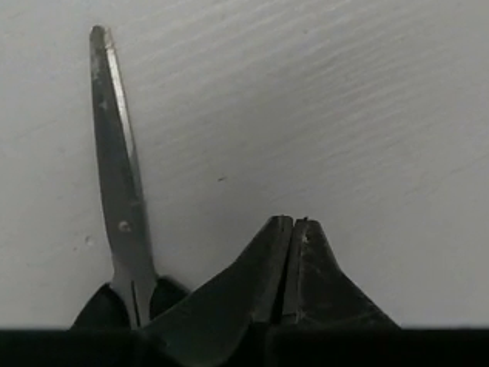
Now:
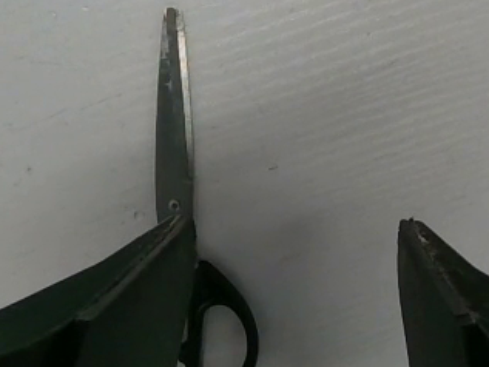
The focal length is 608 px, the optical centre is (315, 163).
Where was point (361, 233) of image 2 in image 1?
hidden
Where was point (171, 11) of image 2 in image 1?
[98, 29]
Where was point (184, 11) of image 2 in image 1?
[111, 28]
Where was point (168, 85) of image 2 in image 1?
[103, 106]
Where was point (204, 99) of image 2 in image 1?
[143, 116]
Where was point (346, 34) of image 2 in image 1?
[282, 35]
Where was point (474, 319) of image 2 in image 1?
on the gripper
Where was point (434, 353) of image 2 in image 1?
on the gripper
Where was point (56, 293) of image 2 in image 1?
on the gripper
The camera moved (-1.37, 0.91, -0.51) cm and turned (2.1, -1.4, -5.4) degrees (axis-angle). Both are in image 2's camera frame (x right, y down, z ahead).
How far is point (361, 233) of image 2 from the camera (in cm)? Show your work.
Match in image 1: hidden, so can't triangulate
Estimated depth ≈ 24.5 cm
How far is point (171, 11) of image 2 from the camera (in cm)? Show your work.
Match in image 1: (98, 29)
Lens distortion: small
Corrected for the turn = (98, 29) rotated by (-2.1, 1.4, 5.4) degrees = (128, 34)
Disparity in x = 128 - 171 = -43 px
Pixels from centre = 128 - 315 = -187 px
Depth = (focal length * move right - pixels from centre * move ahead) / disparity = (608 * (-1.37) - (-187) * (-0.51)) / (-43) = (-832.96 - 95.37) / (-43) = -928.33 / (-43) = 21.6 cm
